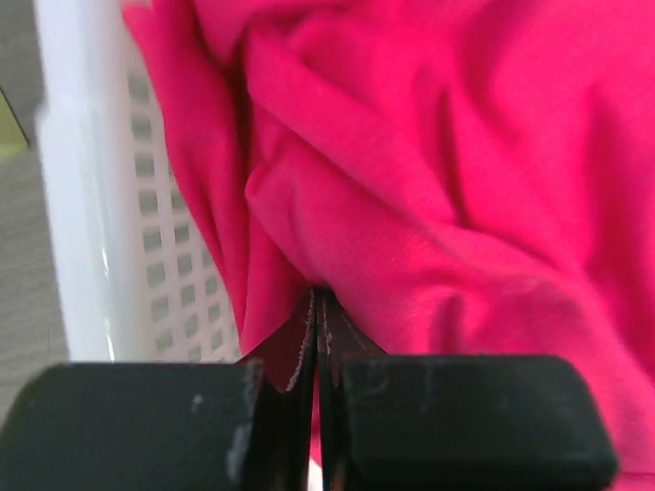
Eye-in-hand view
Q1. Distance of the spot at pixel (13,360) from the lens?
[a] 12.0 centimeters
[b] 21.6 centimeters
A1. [b] 21.6 centimeters

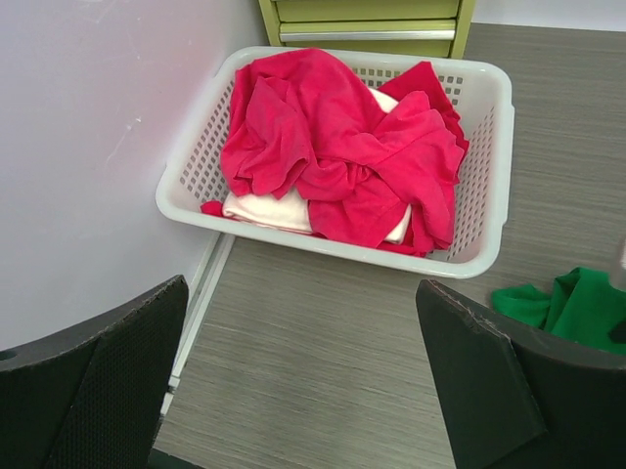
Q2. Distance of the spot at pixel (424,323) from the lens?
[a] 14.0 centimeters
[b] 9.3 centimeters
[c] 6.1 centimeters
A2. [a] 14.0 centimeters

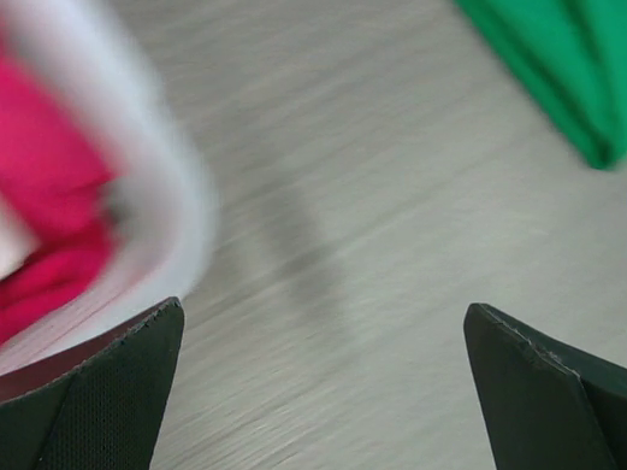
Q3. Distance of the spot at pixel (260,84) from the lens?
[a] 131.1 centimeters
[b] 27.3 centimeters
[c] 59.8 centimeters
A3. [b] 27.3 centimeters

